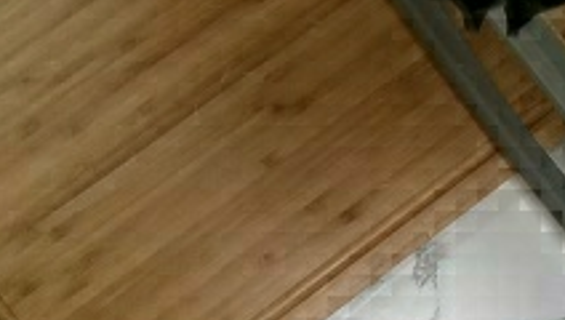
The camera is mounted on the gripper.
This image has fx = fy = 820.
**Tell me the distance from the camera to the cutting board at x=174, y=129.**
46.4 cm

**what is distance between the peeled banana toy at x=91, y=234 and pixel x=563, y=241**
Not found

